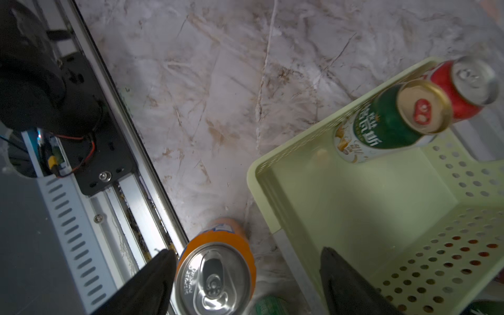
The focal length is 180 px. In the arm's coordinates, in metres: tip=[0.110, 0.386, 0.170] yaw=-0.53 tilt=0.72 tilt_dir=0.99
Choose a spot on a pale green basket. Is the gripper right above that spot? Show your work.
Pale green basket: at (387, 209)
Going straight down, the gripper lands at: (246, 240)
Offset right in the picture ≈ 0.214 m
Offset up in the picture ≈ 0.024 m
Picture right, in the arm's axes = (cos(yaw), sin(yaw)) = (cos(-0.53), sin(-0.53)) = (0.863, -0.506)
Picture up, in the arm's axes = (-sin(yaw), cos(yaw)) = (0.506, 0.863)
Move = offset right × picture right + offset up × picture up = 0.214 × (0.863, -0.506) + 0.024 × (0.506, 0.863) = (0.197, -0.088) m
Target = tip + move = (0.110, 0.386) + (0.197, -0.088) = (0.307, 0.298) m
Length of the move = √(0.197² + (-0.088)²) = 0.216 m
Lined up (within 0.02 m)? 0.216 ≥ 0.02, so no
